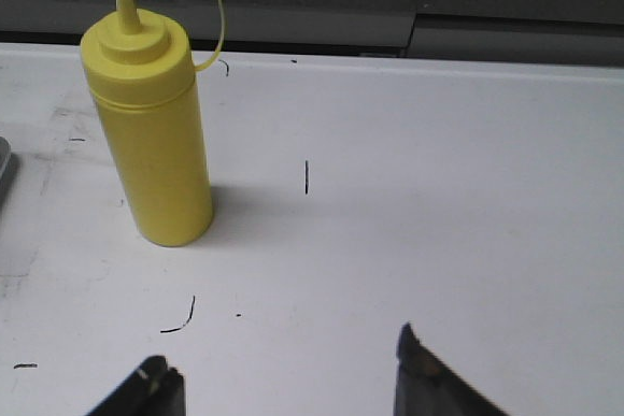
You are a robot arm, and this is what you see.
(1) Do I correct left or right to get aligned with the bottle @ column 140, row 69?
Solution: Pretty sure it's left.
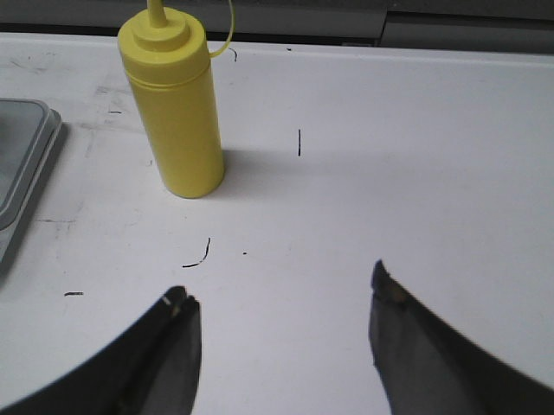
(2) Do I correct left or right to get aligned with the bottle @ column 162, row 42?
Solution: Pretty sure it's left.
